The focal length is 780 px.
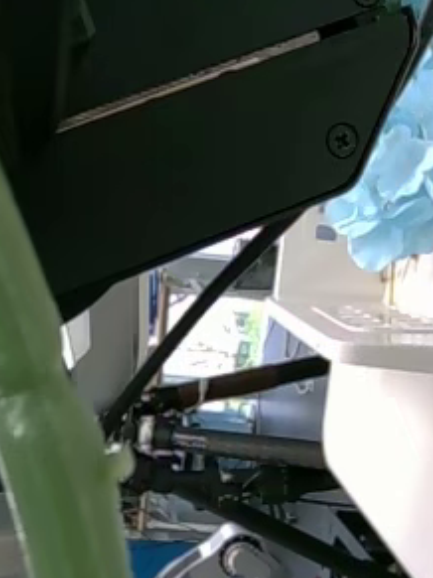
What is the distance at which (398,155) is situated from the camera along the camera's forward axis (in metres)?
0.51

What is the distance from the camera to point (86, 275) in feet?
0.33

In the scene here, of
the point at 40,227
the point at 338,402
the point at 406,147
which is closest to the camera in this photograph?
the point at 40,227

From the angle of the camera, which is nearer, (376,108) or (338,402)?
(376,108)

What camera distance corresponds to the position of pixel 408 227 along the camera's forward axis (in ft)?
1.70

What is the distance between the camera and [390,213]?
20.34 inches

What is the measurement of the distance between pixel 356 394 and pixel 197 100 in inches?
30.93

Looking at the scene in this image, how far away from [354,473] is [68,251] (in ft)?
2.56

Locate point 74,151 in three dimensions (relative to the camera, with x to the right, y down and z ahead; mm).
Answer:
(-18, -17, 99)

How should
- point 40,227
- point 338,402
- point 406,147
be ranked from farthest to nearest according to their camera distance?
point 338,402 > point 406,147 > point 40,227

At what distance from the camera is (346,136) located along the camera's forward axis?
0.350 ft

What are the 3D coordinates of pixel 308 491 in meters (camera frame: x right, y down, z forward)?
(0.137, 0.305, 1.165)

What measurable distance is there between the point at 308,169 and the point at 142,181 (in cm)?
2.2

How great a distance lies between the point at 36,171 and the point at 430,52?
487 mm

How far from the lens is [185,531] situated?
13.117 feet

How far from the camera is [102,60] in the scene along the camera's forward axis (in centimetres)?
9.9

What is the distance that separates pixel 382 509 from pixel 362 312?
0.20 meters

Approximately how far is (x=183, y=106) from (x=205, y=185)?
0.41 inches

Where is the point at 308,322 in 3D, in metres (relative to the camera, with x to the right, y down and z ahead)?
(0.073, 0.028, 0.631)

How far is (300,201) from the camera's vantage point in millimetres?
106

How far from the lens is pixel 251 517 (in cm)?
122.4

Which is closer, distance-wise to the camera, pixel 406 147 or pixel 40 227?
pixel 40 227
